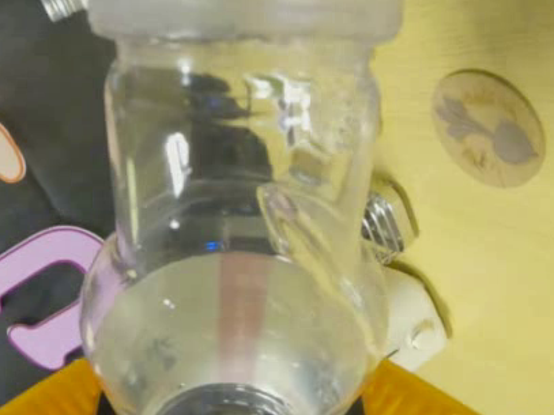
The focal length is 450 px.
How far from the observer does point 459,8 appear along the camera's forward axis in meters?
0.218

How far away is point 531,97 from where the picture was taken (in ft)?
0.707

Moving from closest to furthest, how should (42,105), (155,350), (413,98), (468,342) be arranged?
(155,350)
(413,98)
(468,342)
(42,105)

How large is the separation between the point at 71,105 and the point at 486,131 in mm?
601

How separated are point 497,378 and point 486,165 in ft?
1.042

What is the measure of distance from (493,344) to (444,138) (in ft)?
0.867

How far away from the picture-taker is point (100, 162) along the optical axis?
68.4cm

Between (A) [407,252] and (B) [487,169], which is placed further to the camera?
(A) [407,252]

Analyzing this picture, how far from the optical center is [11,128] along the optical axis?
60.0cm

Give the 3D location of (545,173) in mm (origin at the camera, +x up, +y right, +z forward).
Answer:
(20, 166, 239)

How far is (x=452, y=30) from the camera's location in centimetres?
23.4

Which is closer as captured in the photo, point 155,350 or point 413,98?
point 155,350

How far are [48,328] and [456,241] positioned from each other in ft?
2.344

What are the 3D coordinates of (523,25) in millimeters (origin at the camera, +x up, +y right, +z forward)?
(105, 132, 190)

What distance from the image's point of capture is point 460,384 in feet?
1.716

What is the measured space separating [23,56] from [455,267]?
0.667 metres

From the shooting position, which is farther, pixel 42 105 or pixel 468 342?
pixel 42 105

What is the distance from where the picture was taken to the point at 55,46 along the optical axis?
0.585m

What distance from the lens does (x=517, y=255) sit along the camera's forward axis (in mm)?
304

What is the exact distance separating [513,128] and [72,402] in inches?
10.35

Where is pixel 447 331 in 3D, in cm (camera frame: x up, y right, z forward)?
(-16.7, 19.9, 47.6)

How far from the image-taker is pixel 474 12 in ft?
0.693

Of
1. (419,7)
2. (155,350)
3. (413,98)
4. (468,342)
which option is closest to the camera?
(155,350)
